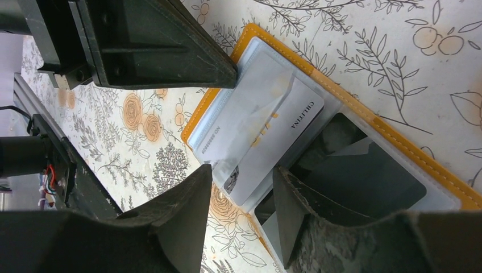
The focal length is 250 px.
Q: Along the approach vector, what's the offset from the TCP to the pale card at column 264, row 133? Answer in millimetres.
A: roughly 16 mm
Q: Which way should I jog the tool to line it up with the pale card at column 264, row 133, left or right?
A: right
